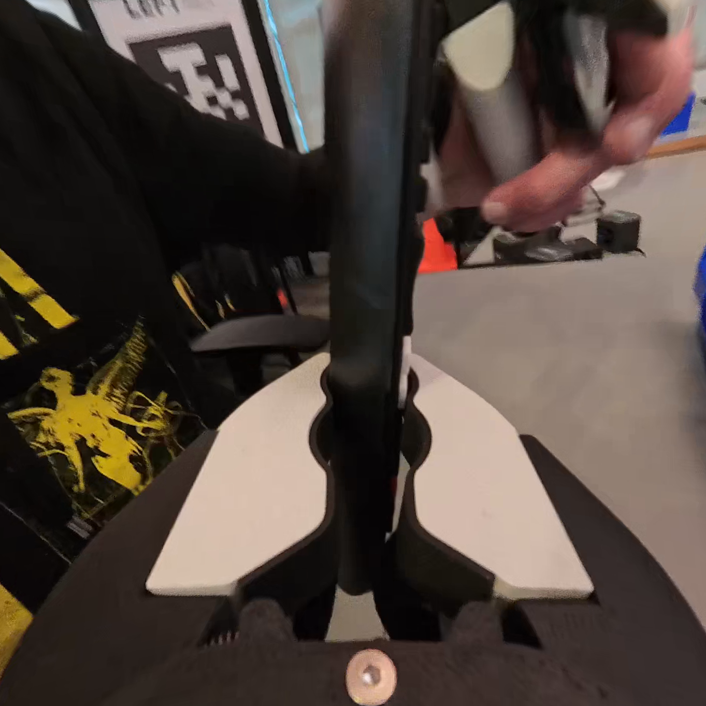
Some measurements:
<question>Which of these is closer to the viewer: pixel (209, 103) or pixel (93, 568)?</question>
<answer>Pixel (93, 568).</answer>
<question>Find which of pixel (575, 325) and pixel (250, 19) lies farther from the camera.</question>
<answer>Pixel (250, 19) is the farther one.</answer>
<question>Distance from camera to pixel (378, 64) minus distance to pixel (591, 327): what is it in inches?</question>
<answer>That's about -12.8 in.</answer>
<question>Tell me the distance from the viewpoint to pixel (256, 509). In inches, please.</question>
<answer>I'd estimate 2.9 in.</answer>
